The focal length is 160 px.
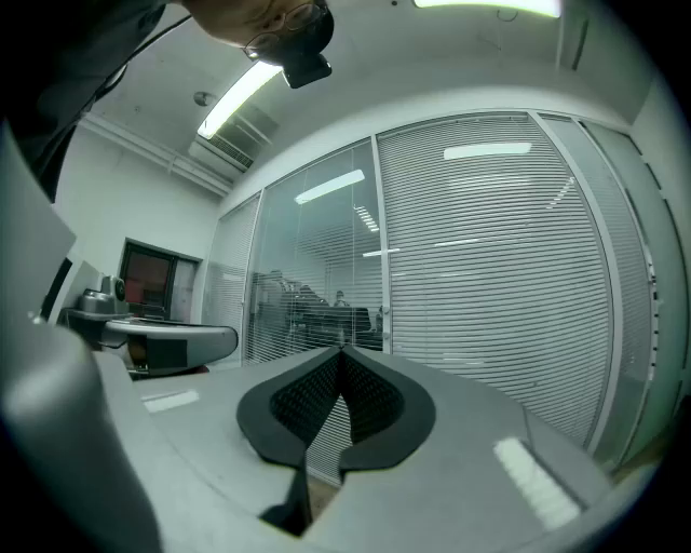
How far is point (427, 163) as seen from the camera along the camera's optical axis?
674 mm

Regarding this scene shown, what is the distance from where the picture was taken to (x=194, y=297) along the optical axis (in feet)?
6.592

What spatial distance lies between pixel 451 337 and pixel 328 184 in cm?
106.1

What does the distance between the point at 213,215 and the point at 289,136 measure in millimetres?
1811

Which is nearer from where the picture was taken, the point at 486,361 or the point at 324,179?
the point at 486,361

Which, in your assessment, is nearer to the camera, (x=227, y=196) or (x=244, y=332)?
(x=244, y=332)

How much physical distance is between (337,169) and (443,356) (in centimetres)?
117.3

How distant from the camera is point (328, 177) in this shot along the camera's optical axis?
0.983 metres

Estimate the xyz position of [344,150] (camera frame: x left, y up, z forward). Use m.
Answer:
(0.010, 0.830, 0.953)

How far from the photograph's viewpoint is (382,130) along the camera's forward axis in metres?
0.804

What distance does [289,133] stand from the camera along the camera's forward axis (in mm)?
1452

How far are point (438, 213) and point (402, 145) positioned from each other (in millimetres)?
493

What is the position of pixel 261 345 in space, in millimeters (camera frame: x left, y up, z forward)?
(598, -510, 1024)

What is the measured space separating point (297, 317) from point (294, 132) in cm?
188.0

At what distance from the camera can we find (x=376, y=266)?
2.400ft

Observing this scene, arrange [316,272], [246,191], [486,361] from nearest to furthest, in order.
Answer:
[486,361] → [316,272] → [246,191]

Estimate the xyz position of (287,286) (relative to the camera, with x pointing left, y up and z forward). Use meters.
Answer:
(0.367, -0.085, 0.983)

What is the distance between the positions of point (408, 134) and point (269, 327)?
4.889ft

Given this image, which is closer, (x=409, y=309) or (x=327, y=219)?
(x=409, y=309)

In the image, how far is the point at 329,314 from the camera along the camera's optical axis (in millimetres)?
809

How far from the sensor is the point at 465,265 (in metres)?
0.544

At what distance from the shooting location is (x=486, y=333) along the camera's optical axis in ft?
1.526

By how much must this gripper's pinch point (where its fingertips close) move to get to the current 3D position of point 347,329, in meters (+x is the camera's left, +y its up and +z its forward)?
(-0.010, -0.217, 0.643)

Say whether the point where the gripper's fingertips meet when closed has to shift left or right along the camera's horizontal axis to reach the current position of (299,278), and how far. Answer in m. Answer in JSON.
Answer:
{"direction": "left", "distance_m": 0.272}

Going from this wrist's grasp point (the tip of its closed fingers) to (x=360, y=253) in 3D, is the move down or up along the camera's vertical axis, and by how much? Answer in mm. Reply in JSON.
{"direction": "up", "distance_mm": 149}

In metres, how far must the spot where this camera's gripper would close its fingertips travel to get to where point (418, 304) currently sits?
0.593

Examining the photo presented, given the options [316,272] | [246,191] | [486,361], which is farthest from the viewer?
[246,191]
